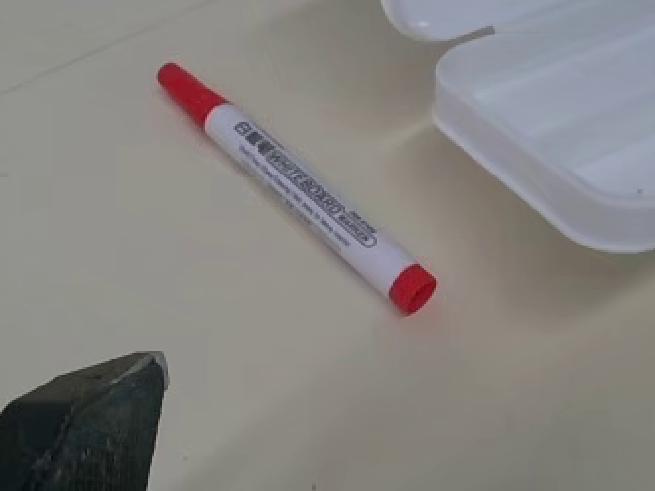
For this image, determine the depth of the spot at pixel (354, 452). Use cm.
~20.7 centimeters
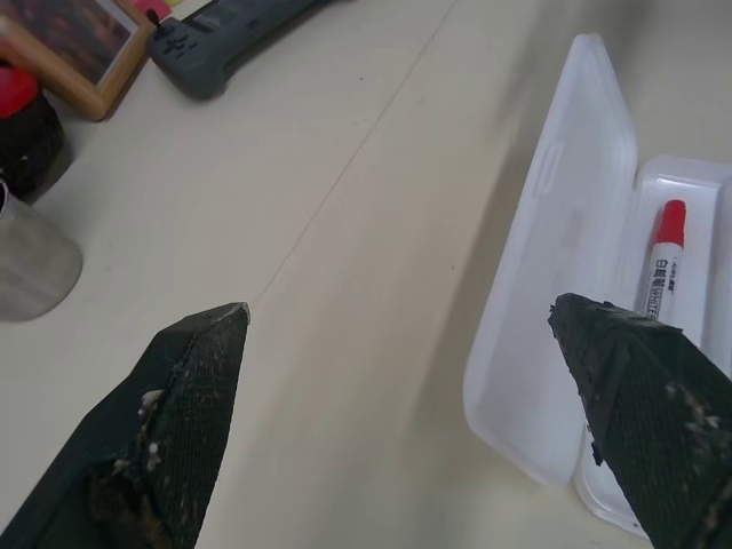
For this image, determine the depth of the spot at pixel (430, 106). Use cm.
~34.2 centimeters
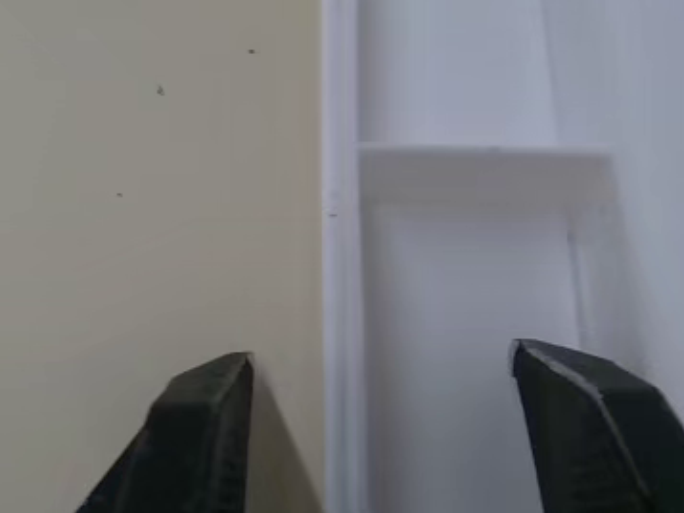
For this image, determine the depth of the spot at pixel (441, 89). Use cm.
~12.5 centimeters
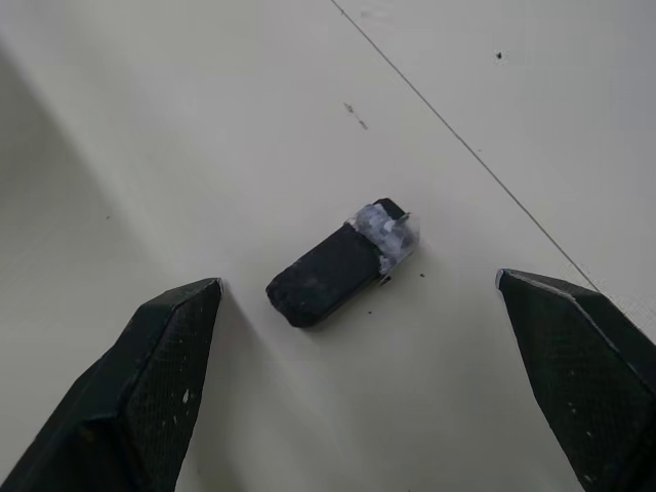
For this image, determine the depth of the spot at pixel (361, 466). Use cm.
~9.7 centimeters
